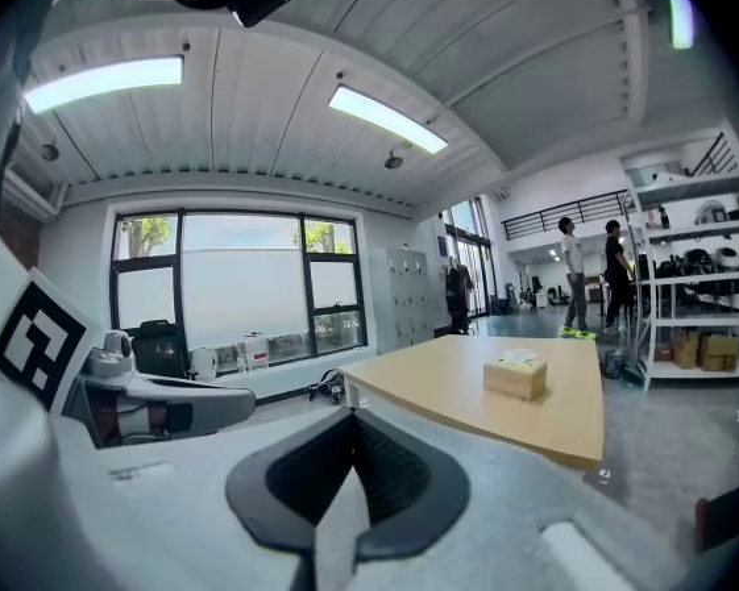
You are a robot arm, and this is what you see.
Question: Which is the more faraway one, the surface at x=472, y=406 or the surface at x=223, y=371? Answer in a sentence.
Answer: The surface at x=223, y=371, it's more distant.

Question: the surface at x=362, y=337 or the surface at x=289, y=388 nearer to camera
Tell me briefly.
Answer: Looks like the surface at x=289, y=388.

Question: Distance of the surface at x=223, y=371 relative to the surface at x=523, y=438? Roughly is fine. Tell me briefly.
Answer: Approximately 9 ft.

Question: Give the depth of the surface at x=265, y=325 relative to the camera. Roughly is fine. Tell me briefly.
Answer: Roughly 8 ft from the viewpoint.

